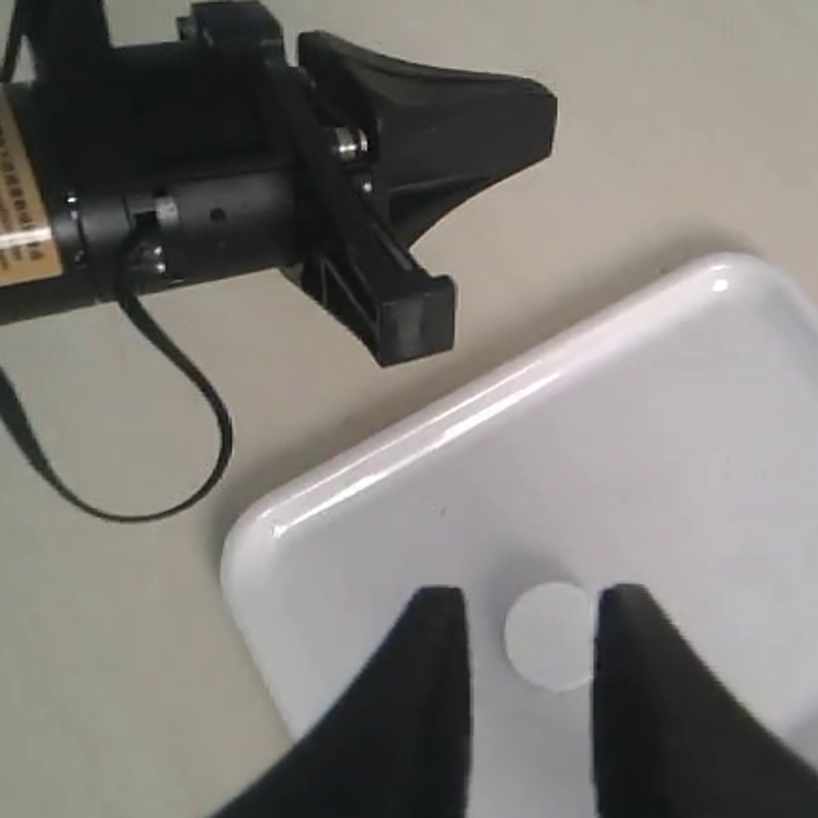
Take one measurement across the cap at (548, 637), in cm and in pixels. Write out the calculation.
Real span ≈ 3.9 cm
Edge pixels: (545, 689), (552, 582)
Span in the image = √((552 − 545)² + (689 − 582)²) = 107 px
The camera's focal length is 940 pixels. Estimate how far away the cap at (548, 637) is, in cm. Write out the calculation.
Distance = focal length × real span ÷ span in the image = 940 × 3.9 ÷ 107 = 34.3 cm
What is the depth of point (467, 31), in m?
0.442
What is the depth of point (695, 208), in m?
0.413
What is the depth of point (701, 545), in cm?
36.8
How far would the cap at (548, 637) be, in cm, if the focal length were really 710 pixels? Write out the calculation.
Distance = focal length × real span ÷ span in the image = 710 × 3.9 ÷ 107 = 25.9 cm
